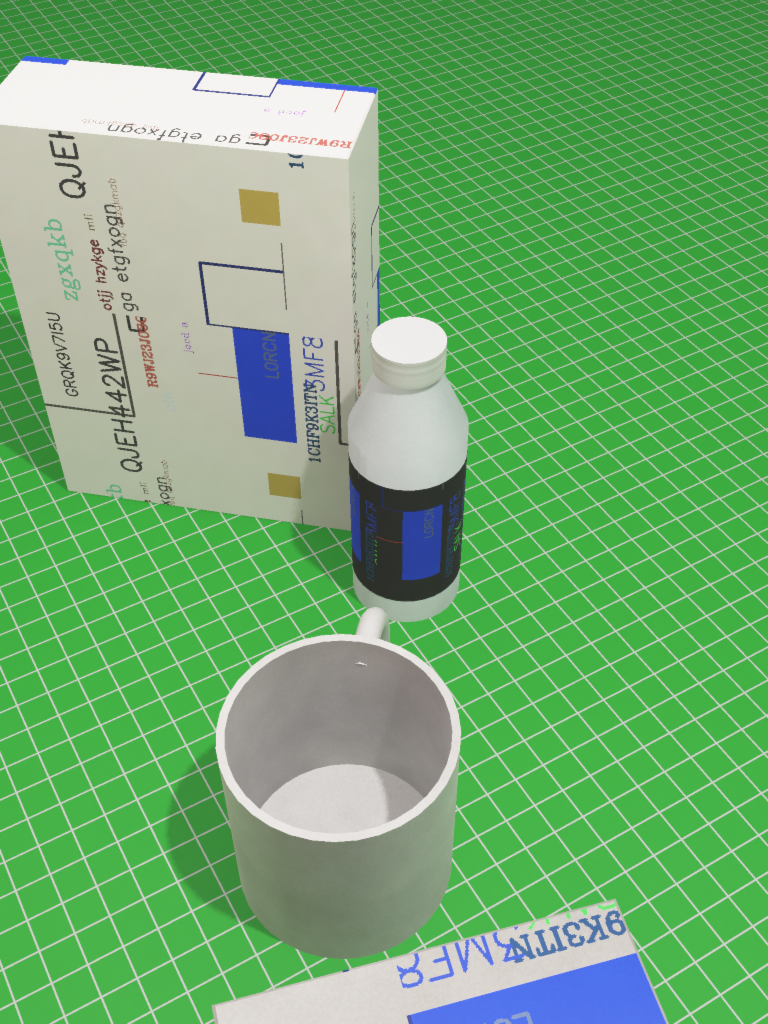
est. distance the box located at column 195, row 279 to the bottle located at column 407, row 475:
123 mm
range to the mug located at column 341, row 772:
511 mm
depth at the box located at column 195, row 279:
518 mm
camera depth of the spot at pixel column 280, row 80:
504 mm
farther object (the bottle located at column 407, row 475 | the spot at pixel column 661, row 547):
the spot at pixel column 661, row 547
